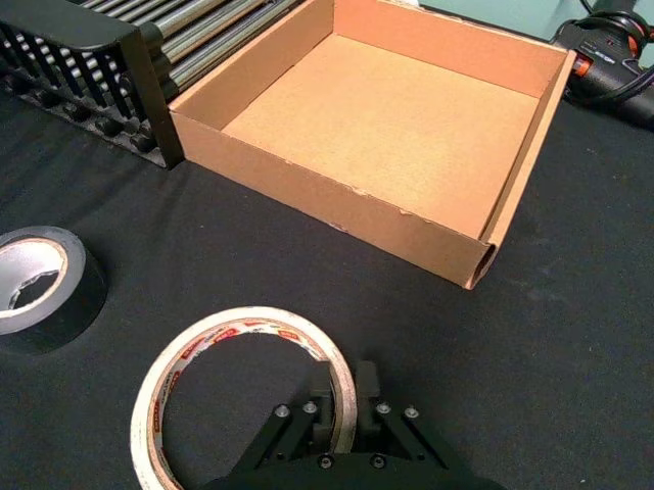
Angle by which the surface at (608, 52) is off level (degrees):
28
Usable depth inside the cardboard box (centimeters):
3.7
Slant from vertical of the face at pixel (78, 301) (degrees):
2
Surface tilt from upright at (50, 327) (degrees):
3
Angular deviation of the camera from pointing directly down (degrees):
36
